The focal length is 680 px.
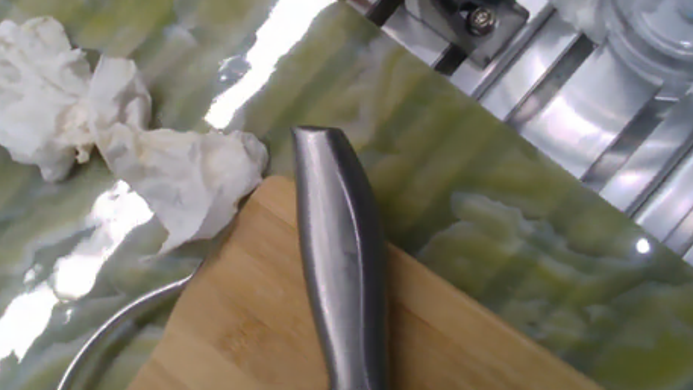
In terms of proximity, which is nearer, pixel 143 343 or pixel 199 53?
pixel 143 343

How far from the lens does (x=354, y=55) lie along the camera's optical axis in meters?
0.316

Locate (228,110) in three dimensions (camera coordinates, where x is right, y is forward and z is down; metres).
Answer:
(-0.056, 0.321, -0.040)

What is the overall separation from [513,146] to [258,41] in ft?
0.416

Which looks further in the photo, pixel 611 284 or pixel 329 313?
pixel 611 284

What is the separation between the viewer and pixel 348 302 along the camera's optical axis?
9.92 inches

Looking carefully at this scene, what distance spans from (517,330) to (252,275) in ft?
0.366

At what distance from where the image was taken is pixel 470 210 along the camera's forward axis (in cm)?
29.4

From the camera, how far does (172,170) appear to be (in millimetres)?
303

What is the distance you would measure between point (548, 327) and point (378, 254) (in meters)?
0.079

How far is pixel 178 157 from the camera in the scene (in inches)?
11.80

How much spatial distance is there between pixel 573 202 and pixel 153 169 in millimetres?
182

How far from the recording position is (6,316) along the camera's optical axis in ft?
1.054

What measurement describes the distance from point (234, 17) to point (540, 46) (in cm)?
14.1

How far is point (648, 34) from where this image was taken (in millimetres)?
282

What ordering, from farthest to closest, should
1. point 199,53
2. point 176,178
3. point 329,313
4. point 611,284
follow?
point 199,53
point 176,178
point 611,284
point 329,313

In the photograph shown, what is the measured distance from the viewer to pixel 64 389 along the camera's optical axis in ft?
0.993

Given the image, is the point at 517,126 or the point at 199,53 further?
the point at 199,53

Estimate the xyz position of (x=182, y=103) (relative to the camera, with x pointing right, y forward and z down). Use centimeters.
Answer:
(-7.8, 32.6, -4.3)

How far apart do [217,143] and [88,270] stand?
89 mm

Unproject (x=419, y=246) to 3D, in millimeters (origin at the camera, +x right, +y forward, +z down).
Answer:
(31, 295, 22)

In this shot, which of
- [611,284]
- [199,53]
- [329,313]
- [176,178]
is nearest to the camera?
[329,313]

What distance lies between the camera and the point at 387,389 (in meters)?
0.252
